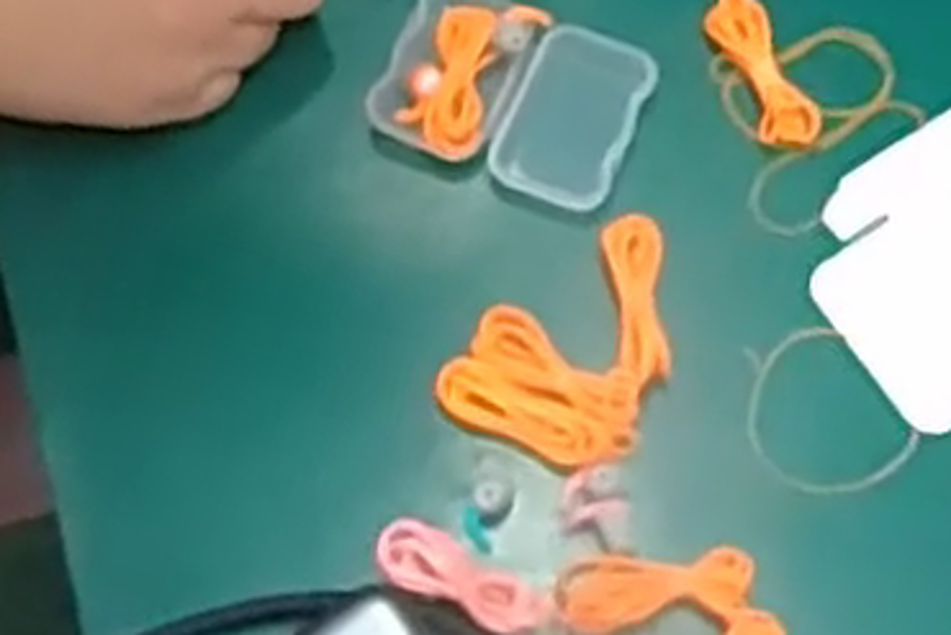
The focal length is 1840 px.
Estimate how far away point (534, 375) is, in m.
0.52
